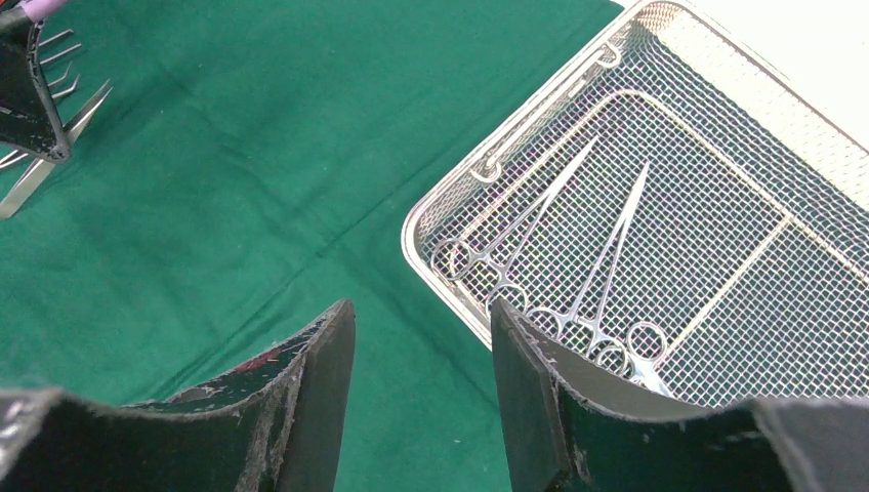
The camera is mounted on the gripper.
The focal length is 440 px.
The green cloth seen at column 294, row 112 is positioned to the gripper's left.
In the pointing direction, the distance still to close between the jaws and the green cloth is 9 in.
